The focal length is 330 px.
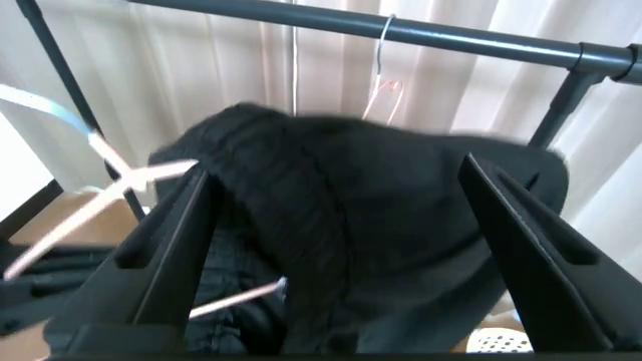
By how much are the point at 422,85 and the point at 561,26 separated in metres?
0.296

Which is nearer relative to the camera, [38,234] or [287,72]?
[287,72]

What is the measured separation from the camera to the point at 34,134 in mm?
1440

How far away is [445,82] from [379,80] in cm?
16.3

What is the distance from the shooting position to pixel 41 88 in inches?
47.69

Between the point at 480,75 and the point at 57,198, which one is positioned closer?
the point at 480,75

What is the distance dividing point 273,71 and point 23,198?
1.521 metres

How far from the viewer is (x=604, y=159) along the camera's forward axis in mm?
786

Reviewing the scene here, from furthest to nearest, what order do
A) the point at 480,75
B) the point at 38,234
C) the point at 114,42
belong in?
the point at 38,234, the point at 114,42, the point at 480,75

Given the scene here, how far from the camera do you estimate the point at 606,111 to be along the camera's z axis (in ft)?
2.350

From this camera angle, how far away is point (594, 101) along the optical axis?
713 millimetres

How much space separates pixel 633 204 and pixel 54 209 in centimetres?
237.2

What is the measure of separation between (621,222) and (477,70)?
62.2 centimetres

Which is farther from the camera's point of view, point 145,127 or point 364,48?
point 145,127

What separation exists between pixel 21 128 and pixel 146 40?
3.203ft

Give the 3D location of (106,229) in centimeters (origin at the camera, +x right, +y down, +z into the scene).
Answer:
(-103.3, 23.2, 156.8)

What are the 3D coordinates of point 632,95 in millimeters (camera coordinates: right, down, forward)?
(670, -183, 676)

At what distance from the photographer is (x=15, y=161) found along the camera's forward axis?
1502 mm

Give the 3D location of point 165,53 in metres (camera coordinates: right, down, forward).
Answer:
(-0.447, -0.374, 0.936)

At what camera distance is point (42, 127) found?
4.540 feet

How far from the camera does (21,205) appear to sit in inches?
60.53

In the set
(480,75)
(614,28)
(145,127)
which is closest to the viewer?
(614,28)

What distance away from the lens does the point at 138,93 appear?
1.090 metres
